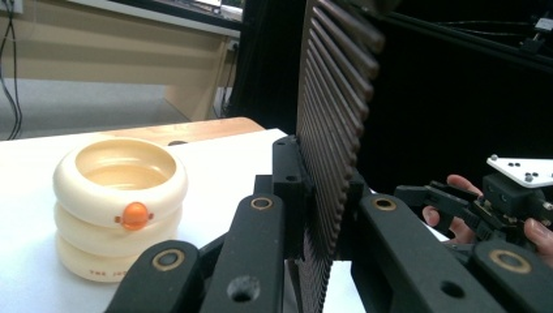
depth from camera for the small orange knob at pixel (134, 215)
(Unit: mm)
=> around 207mm
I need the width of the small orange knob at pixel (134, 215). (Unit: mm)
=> around 22mm
